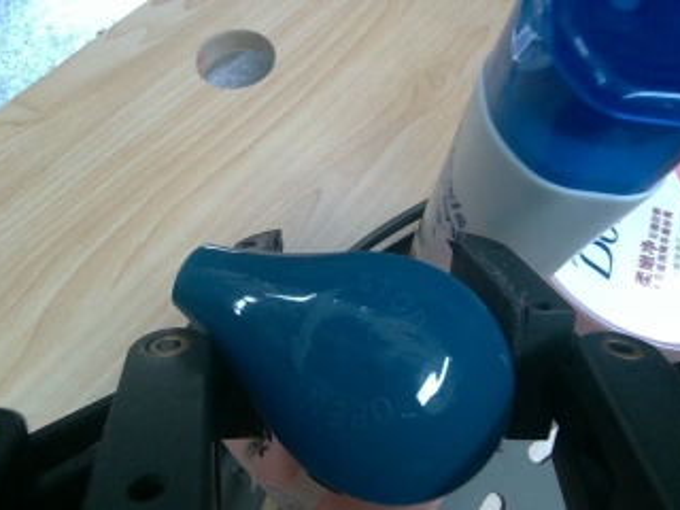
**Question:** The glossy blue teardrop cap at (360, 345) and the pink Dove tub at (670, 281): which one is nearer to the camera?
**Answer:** Going with the glossy blue teardrop cap.

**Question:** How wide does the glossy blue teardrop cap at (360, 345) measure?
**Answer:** I'd say 4.0 cm.

